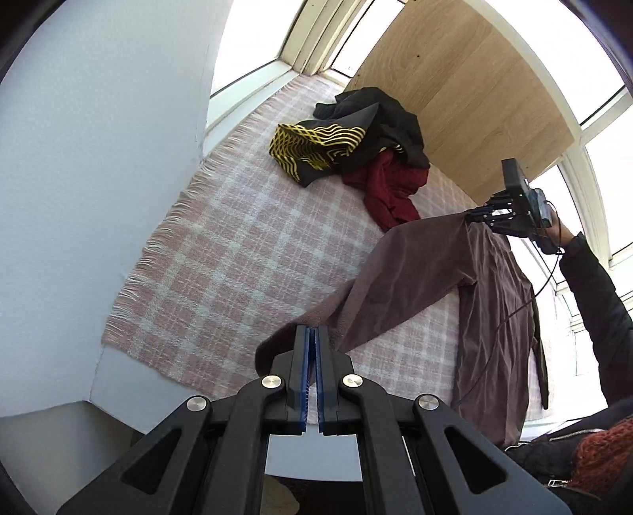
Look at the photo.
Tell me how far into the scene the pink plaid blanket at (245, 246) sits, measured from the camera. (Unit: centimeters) Depth: 26.6 cm.
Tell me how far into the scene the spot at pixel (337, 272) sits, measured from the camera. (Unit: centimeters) Depth: 30.1 cm.
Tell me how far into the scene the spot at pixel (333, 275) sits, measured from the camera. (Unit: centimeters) Depth: 29.8 cm.
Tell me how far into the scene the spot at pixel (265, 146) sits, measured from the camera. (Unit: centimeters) Depth: 32.7 cm.
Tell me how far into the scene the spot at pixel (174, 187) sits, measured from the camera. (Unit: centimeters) Depth: 22.4 cm.
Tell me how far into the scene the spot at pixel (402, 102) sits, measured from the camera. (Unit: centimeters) Depth: 41.1 cm.
